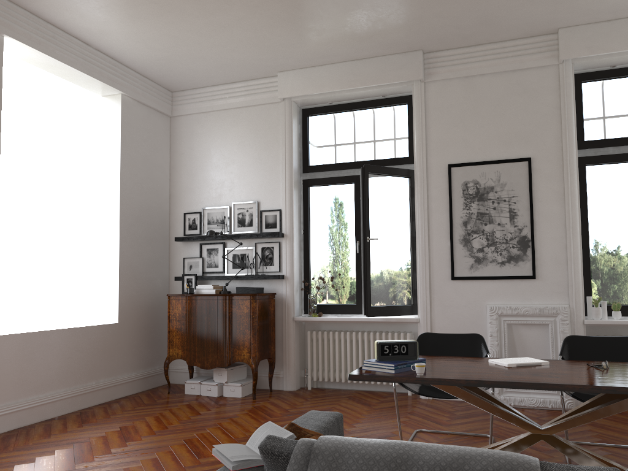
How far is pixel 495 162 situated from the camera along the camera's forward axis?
6.04 meters

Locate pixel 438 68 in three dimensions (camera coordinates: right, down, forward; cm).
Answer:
(144, -206, 629)

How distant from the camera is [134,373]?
21.9 feet

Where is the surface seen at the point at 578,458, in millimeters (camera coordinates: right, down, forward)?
(1582, 1261, 3250)

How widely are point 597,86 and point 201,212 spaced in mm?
4987

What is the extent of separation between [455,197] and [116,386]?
4489 mm

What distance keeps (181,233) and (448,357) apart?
449cm

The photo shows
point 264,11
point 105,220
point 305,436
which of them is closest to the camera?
point 305,436

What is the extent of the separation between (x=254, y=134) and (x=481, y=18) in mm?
3061

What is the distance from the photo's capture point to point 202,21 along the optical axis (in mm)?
5554

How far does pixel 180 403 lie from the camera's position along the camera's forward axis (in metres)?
6.07

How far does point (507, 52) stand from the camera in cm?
605

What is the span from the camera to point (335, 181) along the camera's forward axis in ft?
22.8

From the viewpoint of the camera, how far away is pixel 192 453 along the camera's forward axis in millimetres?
4241

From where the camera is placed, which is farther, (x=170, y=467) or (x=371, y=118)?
(x=371, y=118)

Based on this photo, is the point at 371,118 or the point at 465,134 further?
the point at 371,118

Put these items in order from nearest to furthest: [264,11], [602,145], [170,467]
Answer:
[170,467] < [264,11] < [602,145]

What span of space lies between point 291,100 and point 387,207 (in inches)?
75.1

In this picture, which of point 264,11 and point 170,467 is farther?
point 264,11

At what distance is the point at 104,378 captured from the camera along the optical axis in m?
6.18

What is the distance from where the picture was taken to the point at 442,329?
6.15 m

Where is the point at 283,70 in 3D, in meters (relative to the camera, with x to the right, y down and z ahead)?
(-0.39, -2.22, 6.85)

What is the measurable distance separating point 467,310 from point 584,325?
3.88 ft
